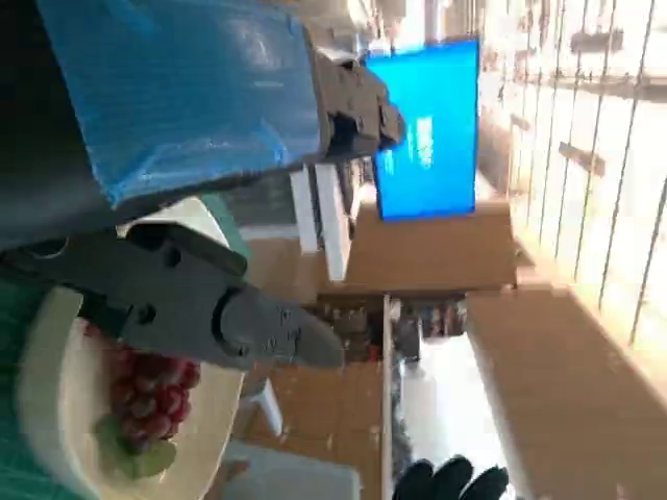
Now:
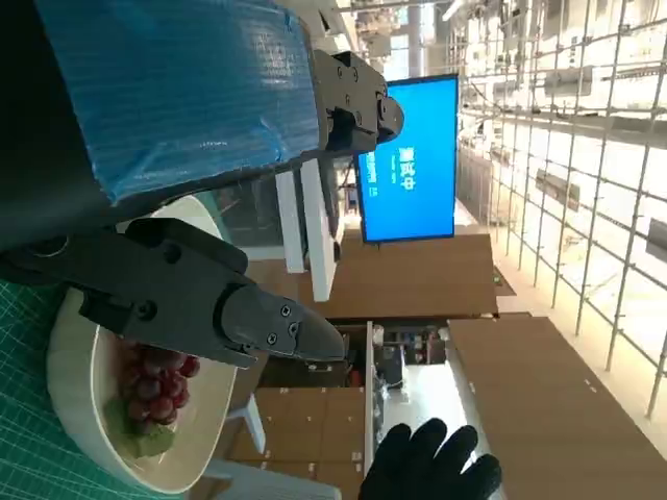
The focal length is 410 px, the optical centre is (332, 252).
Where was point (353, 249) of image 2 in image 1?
[369, 222]
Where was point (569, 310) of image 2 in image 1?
[592, 283]
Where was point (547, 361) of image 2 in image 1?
[568, 335]
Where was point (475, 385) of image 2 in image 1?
[494, 360]
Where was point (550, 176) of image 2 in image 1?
[575, 146]
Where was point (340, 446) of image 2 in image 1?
[358, 420]
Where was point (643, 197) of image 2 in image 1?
out of view
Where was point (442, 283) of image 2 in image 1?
[460, 257]
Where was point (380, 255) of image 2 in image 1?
[397, 231]
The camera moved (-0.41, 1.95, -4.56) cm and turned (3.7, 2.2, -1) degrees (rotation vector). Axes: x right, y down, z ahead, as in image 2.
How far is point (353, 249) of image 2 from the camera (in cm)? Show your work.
In image 1: (369, 222)
Lens distortion: small
Without the rotation = (369, 222) rotated by (-3.7, -2.2, 1) degrees = (353, 249)
Disparity in x = 353 - 353 = 0 px, too small to triangulate
Depth by eye ≈ 469.6 cm
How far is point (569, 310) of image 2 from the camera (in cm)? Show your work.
In image 1: (592, 283)
Lens distortion: small
Without the rotation = (592, 283) rotated by (-3.7, -2.2, 1) degrees = (571, 313)
Disparity in y = 313 - 310 = 3 px, too small to triangulate
Depth by eye ≈ 458.5 cm
